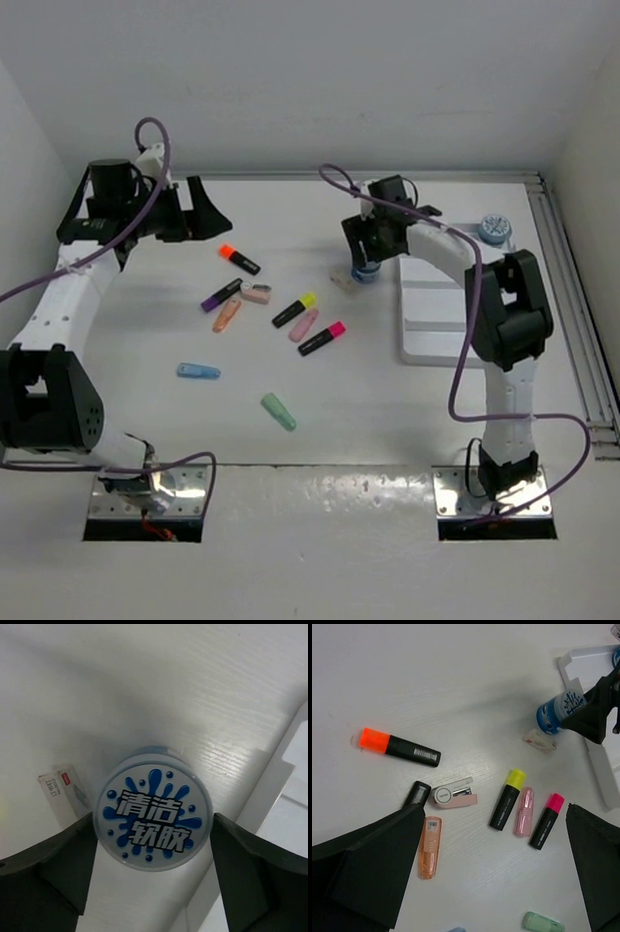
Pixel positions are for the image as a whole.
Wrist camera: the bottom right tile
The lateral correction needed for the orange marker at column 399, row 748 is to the left.
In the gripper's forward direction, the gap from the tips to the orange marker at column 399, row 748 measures 16.7cm.
